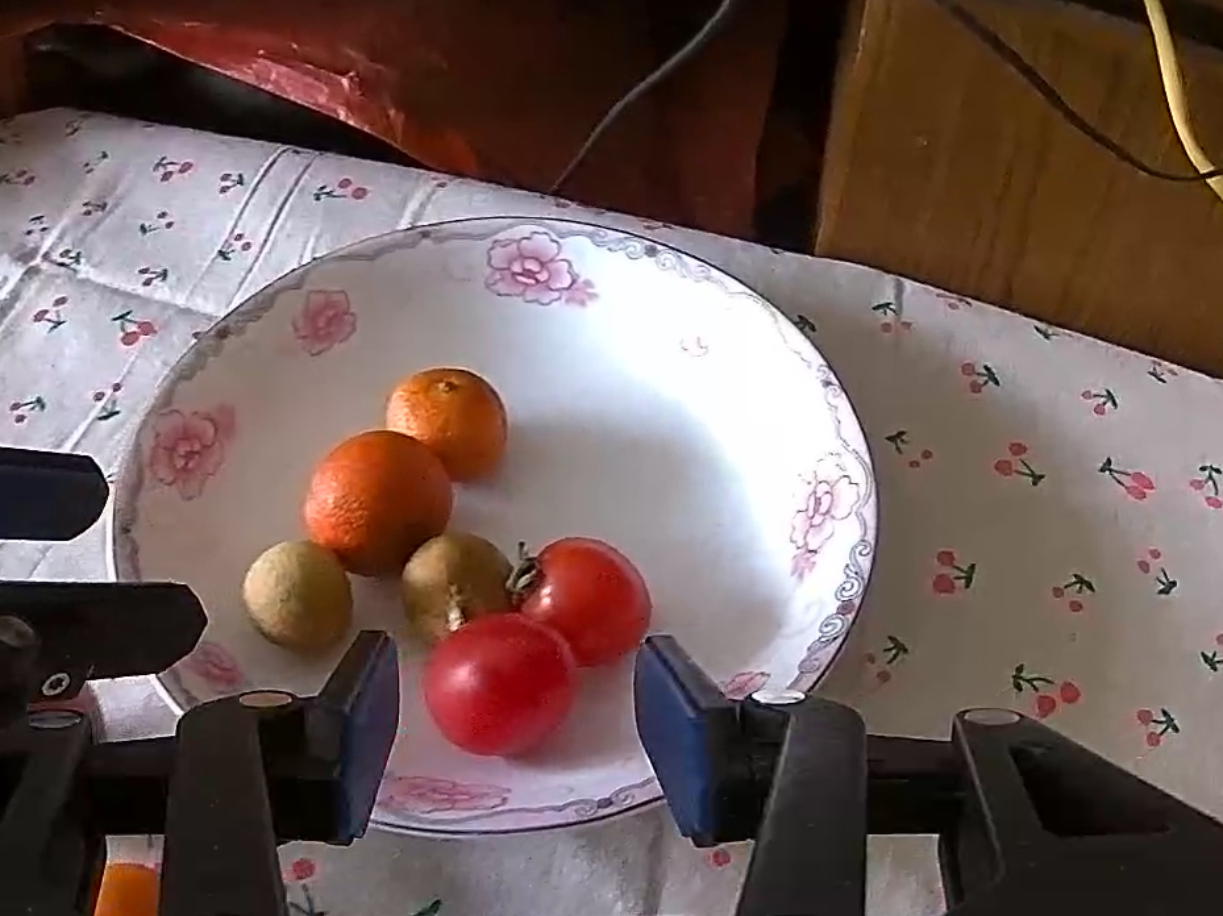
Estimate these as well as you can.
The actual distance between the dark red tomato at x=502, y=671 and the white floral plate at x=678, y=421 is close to 103 millimeters.
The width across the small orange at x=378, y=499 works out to 33 millimeters.
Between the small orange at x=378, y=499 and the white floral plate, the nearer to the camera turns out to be the small orange.
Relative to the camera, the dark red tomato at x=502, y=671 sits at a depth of 188 millimeters.
